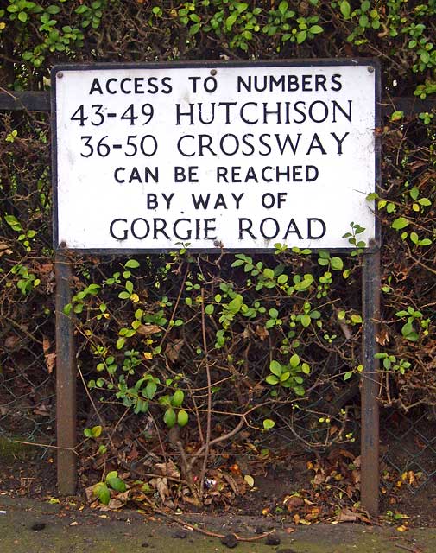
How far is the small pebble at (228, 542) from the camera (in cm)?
306.0
